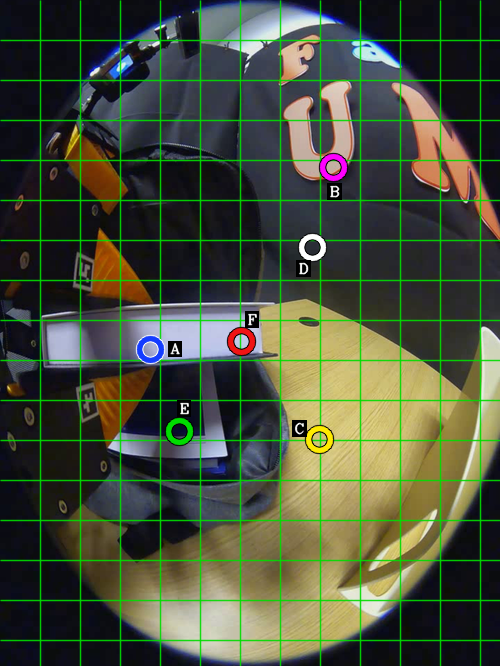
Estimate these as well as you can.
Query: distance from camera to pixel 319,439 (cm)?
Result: approximately 22.2 cm
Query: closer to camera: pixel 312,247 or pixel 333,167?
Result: pixel 333,167
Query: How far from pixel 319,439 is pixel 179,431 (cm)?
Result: approximately 17.1 cm
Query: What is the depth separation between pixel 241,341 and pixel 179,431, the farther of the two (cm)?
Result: approximately 5.7 cm
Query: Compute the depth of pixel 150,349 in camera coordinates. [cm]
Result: approximately 10.9 cm
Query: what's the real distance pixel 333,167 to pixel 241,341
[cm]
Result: approximately 57.6 cm
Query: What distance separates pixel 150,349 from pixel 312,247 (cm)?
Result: approximately 61.6 cm
